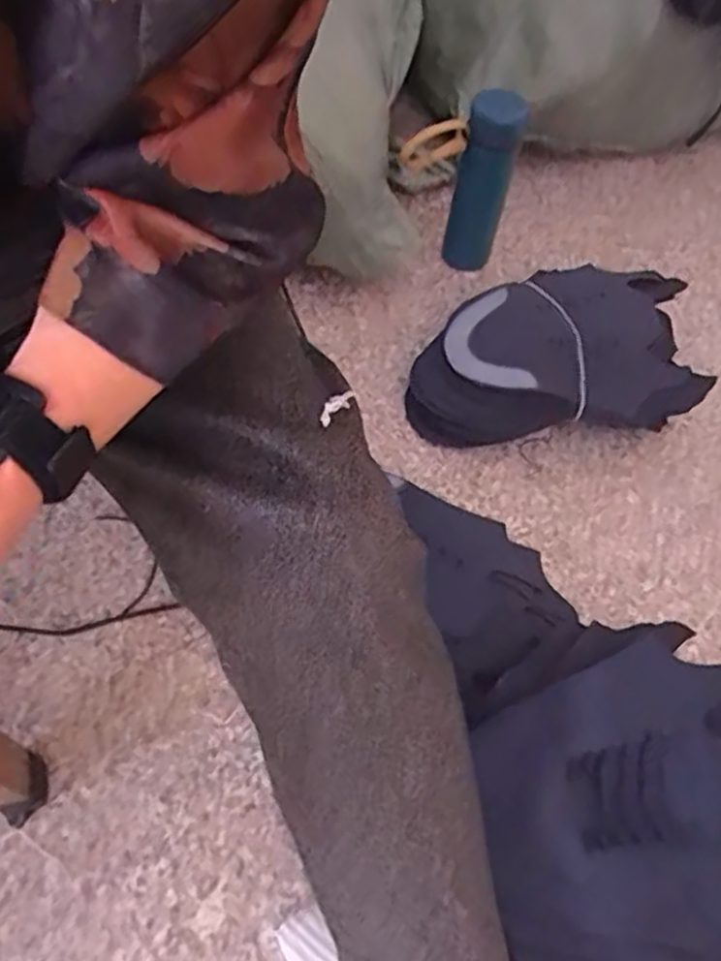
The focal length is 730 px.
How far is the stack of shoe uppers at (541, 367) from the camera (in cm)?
78.6
